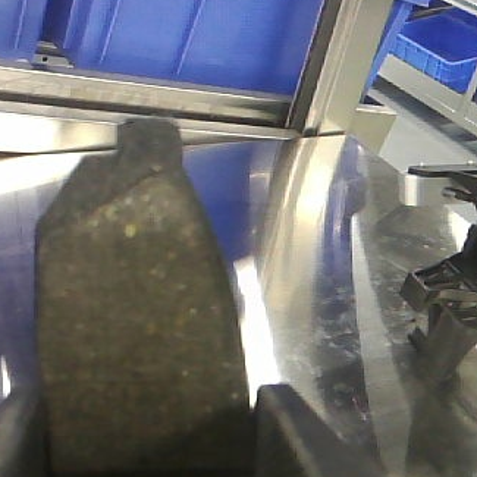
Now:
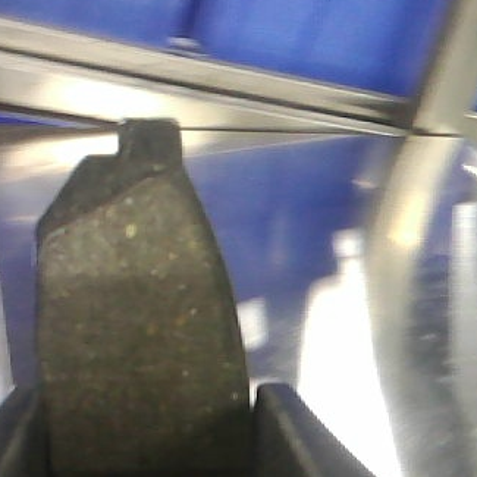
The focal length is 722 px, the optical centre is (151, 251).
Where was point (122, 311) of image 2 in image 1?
moved
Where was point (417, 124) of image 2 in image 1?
[306, 124]
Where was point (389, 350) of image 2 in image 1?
hidden
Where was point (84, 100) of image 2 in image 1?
out of view
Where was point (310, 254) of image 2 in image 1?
hidden
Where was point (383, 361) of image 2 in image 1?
hidden
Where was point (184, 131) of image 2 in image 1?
[55, 156]
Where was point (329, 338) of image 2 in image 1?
hidden
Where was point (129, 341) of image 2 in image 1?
moved
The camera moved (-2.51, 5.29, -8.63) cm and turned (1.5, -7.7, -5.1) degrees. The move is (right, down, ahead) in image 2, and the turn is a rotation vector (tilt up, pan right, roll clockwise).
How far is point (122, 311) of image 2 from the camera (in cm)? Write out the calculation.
Same point in image 1: it moved, so can't triangulate
Depth ≈ 11.3 cm
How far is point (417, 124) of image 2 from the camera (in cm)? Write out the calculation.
Same point in image 1: (306, 124)
Lens distortion: small
Corrected for the turn = (306, 124) rotated by (-1.5, 7.7, 5.1) degrees = (421, 158)
Shift in y = 158 − 124 = 34 px
Pixels from centre = 158 − 251 = -93 px
Depth = (focal length × move down − pixels from centre × move ahead) / shift = (722 × 5.29 − (-93) × (-8.63)) / 34 = (3819.38 − 802.59) / 34 = 3016.79 / 34 = 88.7 cm
